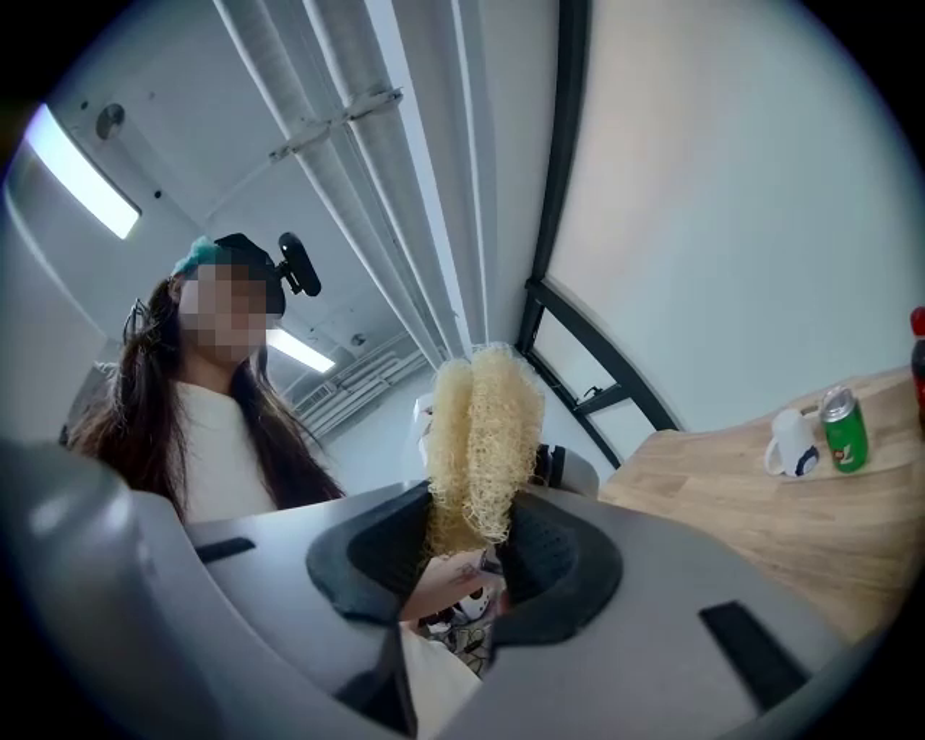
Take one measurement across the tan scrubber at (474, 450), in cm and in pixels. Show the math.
Physical size ≈ 5.1 cm
Edge pixels: (428, 445), (534, 458)
Apparent size = √((534 − 428)² + (458 − 445)²) = 107 px
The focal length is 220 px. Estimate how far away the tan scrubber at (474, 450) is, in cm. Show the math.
Depth = focal length × physical size / apparent size = 220 × 5.1 / 107 = 10.5 cm
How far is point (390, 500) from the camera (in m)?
0.076
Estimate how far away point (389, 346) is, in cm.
293.8
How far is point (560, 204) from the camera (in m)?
0.803
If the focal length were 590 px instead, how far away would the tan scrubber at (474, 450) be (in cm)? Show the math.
Depth = focal length × physical size / apparent size = 590 × 5.1 / 107 = 28.1 cm
